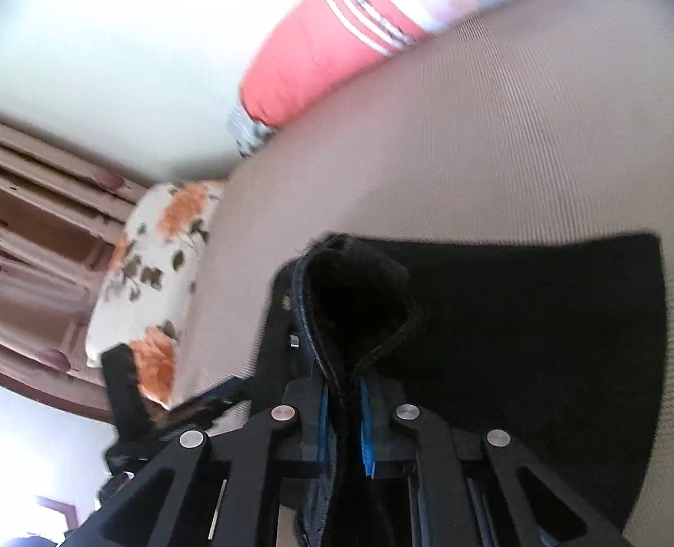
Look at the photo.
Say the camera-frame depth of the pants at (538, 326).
Roughly 5.1 inches.
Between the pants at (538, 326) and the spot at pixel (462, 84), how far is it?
Estimated: 9.2 inches.
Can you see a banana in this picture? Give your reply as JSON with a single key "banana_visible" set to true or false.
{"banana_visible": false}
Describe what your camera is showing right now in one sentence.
A dark gripper is closed around a bunched-up part of a black garment lying on a beige surface, with a floral pillow and a reddish-pink cushion or fabric roll farther back.
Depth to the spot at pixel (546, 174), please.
Depth: 6.0 inches.
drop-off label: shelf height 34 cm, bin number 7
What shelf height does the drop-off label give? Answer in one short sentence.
The label gives a shelf height of 34 cm.
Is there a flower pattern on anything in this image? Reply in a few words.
Yes, there is.
